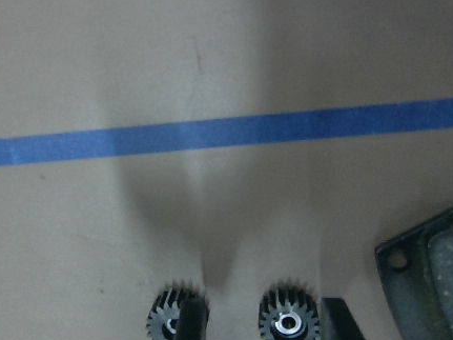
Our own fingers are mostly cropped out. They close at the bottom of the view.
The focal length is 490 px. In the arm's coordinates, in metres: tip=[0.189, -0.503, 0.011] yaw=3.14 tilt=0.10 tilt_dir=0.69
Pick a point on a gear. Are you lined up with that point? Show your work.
Gear: at (288, 311)
Where the gripper would land: (262, 301)
Offset right in the picture ~ 0.009 m
Offset up in the picture ~ -0.002 m
Picture right, in the arm's axes = (cos(yaw), sin(yaw)) = (cos(3.14), sin(3.14)) = (-1.000, 0.002)
Picture up, in the arm's axes = (-sin(yaw), cos(yaw)) = (-0.002, -1.000)
Move = offset right * picture right + offset up * picture up = 0.009 * (-1.000, 0.002) + (-0.002) * (-0.002, -1.000) = (-0.009, 0.002) m
Goal = tip + move = (0.189, -0.503) + (-0.009, 0.002) = (0.180, -0.501) m
Length of the move = sqrt((-0.009)**2 + 0.002**2) = 0.009 m
Lined up (within 0.02 m)? 0.009 < 0.02, so yes
